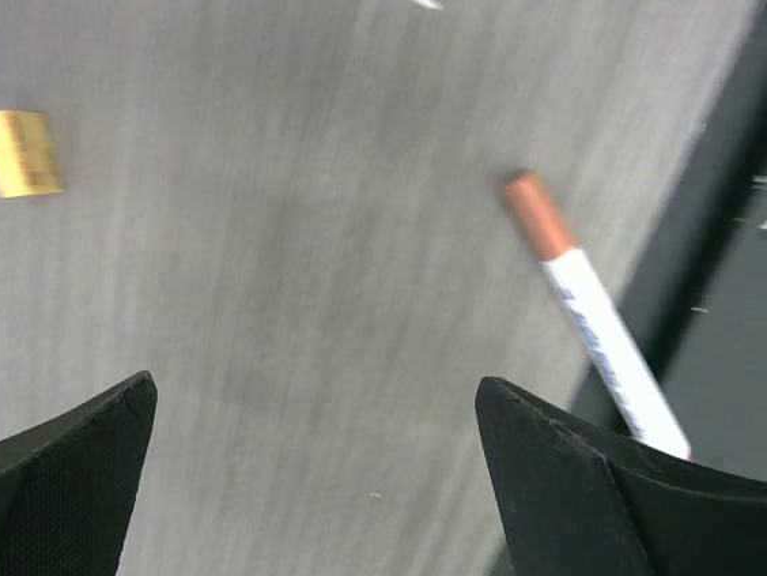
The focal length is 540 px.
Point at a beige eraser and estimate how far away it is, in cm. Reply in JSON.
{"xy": [15, 138], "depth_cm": 20.5}
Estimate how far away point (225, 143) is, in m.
0.206
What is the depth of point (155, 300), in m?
0.233
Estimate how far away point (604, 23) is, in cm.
16.7
